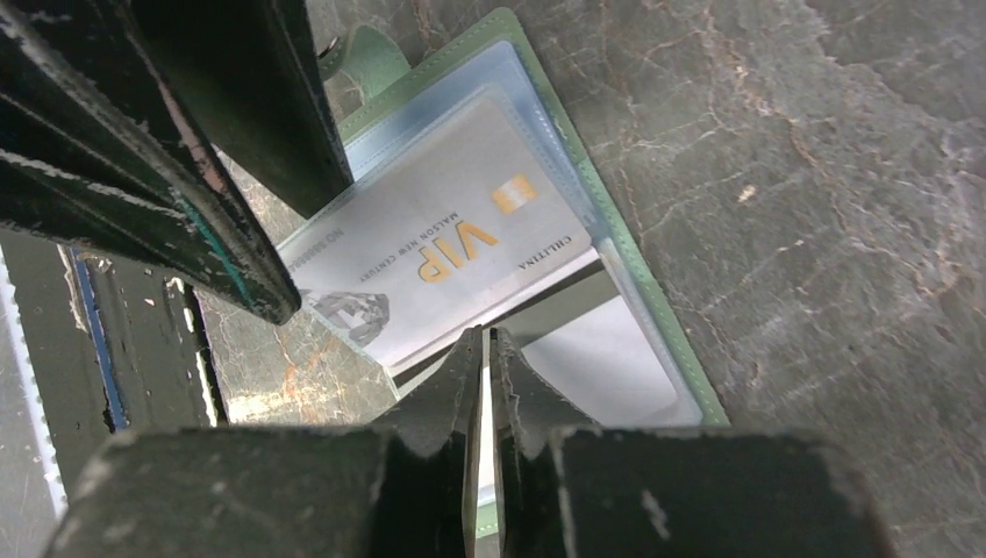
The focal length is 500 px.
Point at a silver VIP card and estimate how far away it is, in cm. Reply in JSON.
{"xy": [454, 227], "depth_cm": 16.1}
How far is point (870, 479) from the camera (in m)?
0.14
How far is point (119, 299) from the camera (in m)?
0.24
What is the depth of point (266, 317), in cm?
13.1
